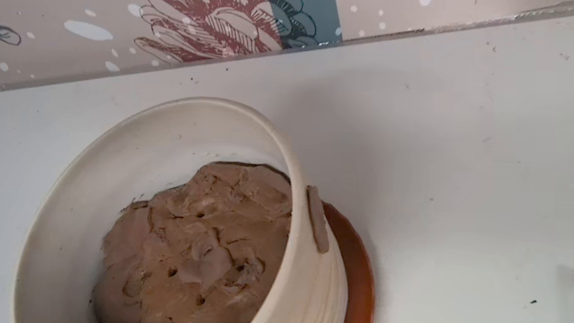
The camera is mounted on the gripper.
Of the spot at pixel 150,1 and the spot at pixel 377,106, the spot at pixel 150,1 is higher.
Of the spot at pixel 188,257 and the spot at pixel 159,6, the spot at pixel 188,257 is higher.
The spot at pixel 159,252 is 0.113 meters above the tabletop.
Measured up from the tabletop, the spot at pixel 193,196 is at 0.113 meters.
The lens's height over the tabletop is 0.386 meters.
